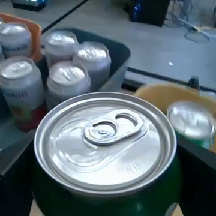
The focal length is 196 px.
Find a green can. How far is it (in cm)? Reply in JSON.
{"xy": [105, 157], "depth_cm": 7.7}
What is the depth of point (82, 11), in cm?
291.6
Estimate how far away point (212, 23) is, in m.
2.564
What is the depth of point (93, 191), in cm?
6.6
